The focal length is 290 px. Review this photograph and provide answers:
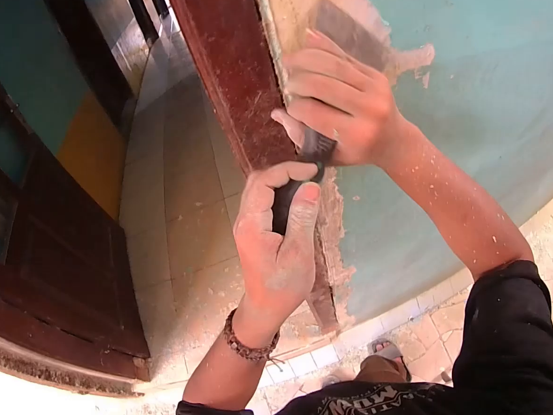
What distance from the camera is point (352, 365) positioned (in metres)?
1.183

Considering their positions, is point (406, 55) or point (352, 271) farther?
point (352, 271)

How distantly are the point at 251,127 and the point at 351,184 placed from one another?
17.8cm

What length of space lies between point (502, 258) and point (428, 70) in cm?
22.8

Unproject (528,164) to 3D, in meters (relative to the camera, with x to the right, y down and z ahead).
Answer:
(0.736, -0.106, 0.597)

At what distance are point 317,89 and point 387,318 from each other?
1.296m

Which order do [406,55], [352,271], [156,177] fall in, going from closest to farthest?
[406,55] < [352,271] < [156,177]

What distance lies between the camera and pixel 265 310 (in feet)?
0.730

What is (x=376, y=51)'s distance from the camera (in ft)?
0.754

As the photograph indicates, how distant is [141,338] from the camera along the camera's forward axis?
46.87 inches

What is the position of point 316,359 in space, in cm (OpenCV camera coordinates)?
(17.9, 71.8, 121.8)

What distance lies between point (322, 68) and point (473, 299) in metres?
0.296

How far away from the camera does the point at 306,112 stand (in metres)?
0.207

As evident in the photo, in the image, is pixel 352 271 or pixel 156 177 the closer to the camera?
pixel 352 271

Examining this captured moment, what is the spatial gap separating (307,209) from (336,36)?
144mm

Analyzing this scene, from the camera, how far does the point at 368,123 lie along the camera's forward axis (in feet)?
0.643

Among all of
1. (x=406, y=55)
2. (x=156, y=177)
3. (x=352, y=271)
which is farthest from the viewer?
(x=156, y=177)

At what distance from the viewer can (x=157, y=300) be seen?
1.370 metres

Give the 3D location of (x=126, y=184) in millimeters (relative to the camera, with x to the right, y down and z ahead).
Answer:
(-1163, -156, 2025)

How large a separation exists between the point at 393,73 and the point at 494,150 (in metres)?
0.406

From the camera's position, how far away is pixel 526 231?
1.236 meters

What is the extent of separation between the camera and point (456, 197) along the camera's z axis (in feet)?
0.808
